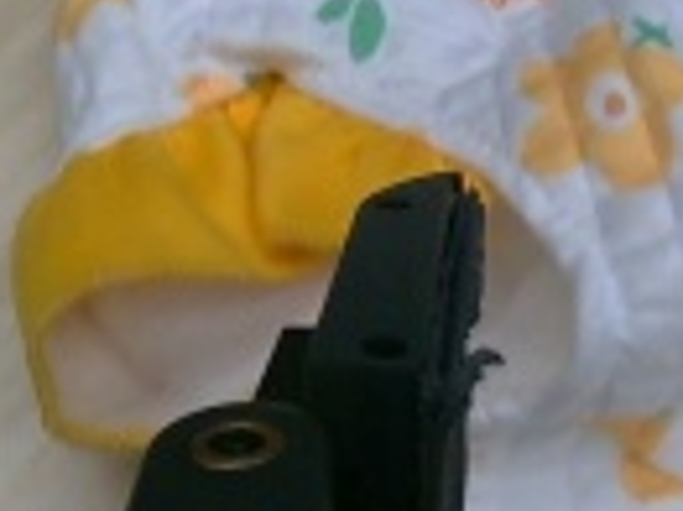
Operator: If I'm looking through this camera, how far away is the yellow sleeve cuff seen at (164, 216)? Give it in centimeters. No need to be exact.
Robot: 17
Operator: Give me the depth of the spot at (305, 268). Give it in centimeters. No need to be exact.
Robot: 18
Operator: How far apart are the yellow sleeve cuff seen at (164, 216) and the spot at (570, 237) in real space, point to point? Give it in centimeters. No need to be exact.
Robot: 6
